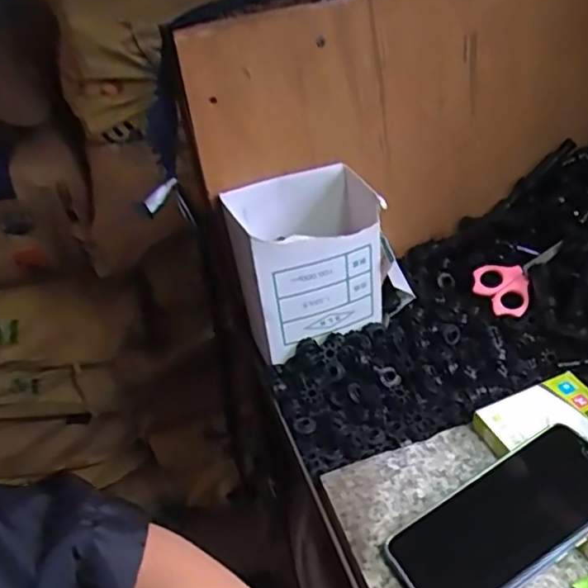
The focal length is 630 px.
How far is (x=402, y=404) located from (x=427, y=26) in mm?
320

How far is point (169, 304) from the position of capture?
3.478ft

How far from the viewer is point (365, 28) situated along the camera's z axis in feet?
1.713

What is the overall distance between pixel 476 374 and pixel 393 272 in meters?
0.120

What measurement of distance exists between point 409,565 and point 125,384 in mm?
854

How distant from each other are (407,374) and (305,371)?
92mm

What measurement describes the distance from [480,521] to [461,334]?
0.742 ft

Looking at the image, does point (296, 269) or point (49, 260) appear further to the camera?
point (49, 260)

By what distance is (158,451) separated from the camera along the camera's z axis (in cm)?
131.3

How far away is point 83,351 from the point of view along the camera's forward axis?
1089 millimetres

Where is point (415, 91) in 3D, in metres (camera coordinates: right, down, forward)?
(0.110, -0.182, 0.570)

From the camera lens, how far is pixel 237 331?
1.116 m

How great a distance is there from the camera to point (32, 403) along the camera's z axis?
1.133m

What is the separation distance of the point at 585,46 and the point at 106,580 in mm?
629

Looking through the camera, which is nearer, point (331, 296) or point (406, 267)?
point (331, 296)

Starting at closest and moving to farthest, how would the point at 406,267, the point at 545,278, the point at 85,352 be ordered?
the point at 545,278 → the point at 406,267 → the point at 85,352

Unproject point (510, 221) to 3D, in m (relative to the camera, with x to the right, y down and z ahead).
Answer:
(0.231, -0.077, 0.658)

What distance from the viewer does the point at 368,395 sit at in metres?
0.532

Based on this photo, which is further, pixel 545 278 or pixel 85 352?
pixel 85 352

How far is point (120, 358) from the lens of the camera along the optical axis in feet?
3.641

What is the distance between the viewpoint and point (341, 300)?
0.565 meters

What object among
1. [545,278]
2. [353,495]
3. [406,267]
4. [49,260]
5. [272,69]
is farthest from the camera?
[49,260]

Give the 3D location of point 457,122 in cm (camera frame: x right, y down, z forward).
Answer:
(15.9, -16.5, 60.7)
